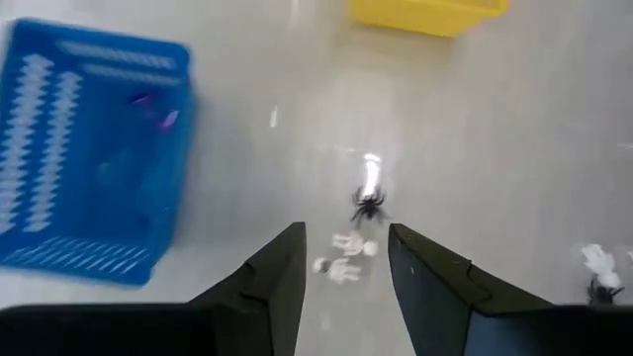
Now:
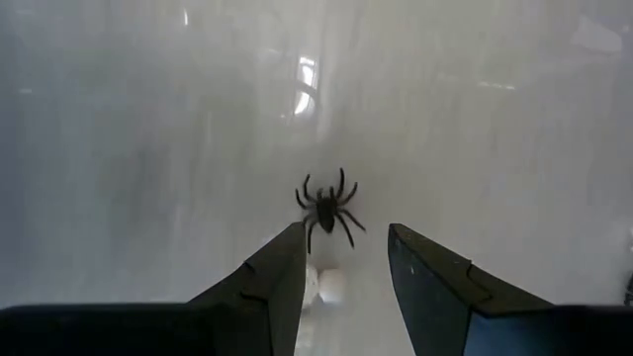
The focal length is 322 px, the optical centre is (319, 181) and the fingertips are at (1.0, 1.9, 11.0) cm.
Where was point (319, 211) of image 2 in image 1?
[365, 207]
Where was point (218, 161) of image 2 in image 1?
[306, 185]
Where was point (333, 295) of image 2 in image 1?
[372, 252]
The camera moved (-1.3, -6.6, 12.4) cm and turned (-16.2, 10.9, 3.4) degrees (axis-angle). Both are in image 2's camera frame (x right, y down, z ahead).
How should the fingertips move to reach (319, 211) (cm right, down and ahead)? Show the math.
In image 1: (365, 207)
Lens distortion: small
With the camera's turn undone = (365, 207) rotated by (16.2, -10.9, -3.4) degrees = (302, 114)
Disparity in y = 114 - 211 = -97 px
Pixels from centre = 114 - 181 = -67 px
Depth = (focal length * move down - pixels from centre * move ahead) / disparity = (322 * (-6.6) - (-67) * 12.4) / (-97) = (-2125.2 - (-830.8)) / (-97) = -1294.4 / (-97) = 13.3 cm
Right of the camera = (x - centre x) * depth / focal length = (319 - 319) * 13.3 / 322 = 0.0 cm
Down from the camera = (y - centre y) * depth / focal length = (211 - 181) * 13.3 / 322 = 1.2 cm
From the fingertips = (right, down, depth) - fingertips = (0.0, 1.2, 13.3) - (1.0, 1.9, 11.0) = (-1.0, -0.7, 2.3) cm
Would the fingertips close on that exact spot? no
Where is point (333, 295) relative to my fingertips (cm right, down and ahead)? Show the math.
In image 1: (372, 252)
Lens distortion: small
With the camera's turn undone = (372, 252) rotated by (16.2, -10.9, -3.4) degrees = (311, 158)
Disparity in y = 158 - 295 = -137 px
Pixels from centre = 158 - 181 = -23 px
Depth = (focal length * move down - pixels from centre * move ahead) / disparity = (322 * (-6.6) - (-23) * 12.4) / (-137) = (-2125.2 - (-285.2)) / (-137) = -1840 / (-137) = 13.4 cm
Right of the camera = (x - centre x) * depth / focal length = (333 - 319) * 13.4 / 322 = 0.6 cm
Down from the camera = (y - centre y) * depth / focal length = (295 - 181) * 13.4 / 322 = 4.7 cm
From the fingertips = (right, down, depth) - fingertips = (0.6, 4.7, 13.4) - (1.0, 1.9, 11.0) = (-0.4, 2.8, 2.4) cm
Would the fingertips close on that exact spot? no
